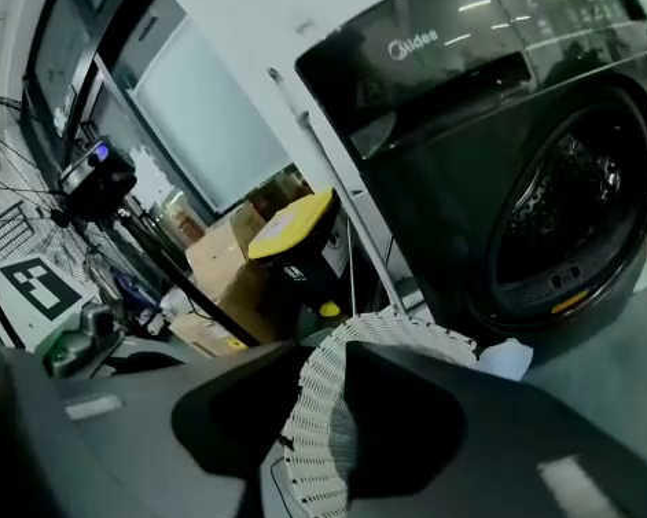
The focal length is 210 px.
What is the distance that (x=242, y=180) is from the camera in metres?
1.378

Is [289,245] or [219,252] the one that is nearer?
[289,245]

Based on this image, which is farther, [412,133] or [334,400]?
[334,400]

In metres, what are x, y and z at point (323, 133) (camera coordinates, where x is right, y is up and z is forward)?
(0.001, 0.544, 0.813)

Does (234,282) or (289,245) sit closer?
(289,245)

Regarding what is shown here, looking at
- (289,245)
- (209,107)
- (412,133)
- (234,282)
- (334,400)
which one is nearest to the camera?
(412,133)

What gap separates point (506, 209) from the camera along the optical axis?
0.199 m

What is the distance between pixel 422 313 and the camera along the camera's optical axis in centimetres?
71.7

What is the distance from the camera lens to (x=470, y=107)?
0.139 m

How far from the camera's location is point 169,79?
91.6cm

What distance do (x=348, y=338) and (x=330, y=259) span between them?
0.395 metres

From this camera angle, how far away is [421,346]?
465 mm

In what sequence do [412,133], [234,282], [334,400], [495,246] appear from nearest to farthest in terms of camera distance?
[412,133] → [495,246] → [334,400] → [234,282]

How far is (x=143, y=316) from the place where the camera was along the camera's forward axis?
2.053 m

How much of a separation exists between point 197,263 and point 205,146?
2.706 feet

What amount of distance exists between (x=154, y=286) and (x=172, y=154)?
1721 millimetres

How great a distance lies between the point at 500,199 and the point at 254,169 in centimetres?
142.5

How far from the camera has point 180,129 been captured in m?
1.151

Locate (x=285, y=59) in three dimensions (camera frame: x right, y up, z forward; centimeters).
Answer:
(-15.8, 81.4, 63.0)

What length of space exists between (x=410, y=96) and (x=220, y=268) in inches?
46.55

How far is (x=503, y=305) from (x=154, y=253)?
31.96 inches

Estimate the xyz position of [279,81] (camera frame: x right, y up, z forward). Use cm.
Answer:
(-9.5, 38.1, 35.4)

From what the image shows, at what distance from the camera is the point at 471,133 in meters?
0.154
